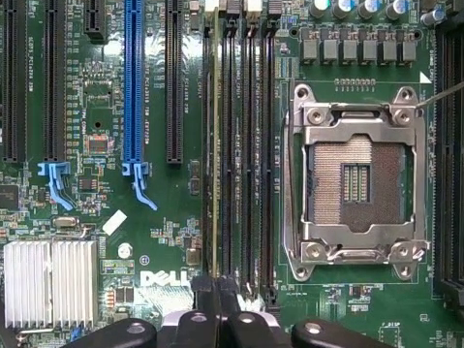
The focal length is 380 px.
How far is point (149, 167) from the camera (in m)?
0.198
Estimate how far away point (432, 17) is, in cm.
19.5
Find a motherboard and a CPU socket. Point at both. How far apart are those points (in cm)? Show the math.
Motherboard: at (209, 88), depth ≈ 19.6 cm
CPU socket: at (354, 156), depth ≈ 19.8 cm
Difference in the image plane ≈ 8.3 cm
Depth difference = 19.8 − 19.6 = 0.2 cm
Total distance = √(difference in the image plane² + depth difference²) = √(8.3² + 0.2²) = 8.3 cm
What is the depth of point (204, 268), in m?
0.198
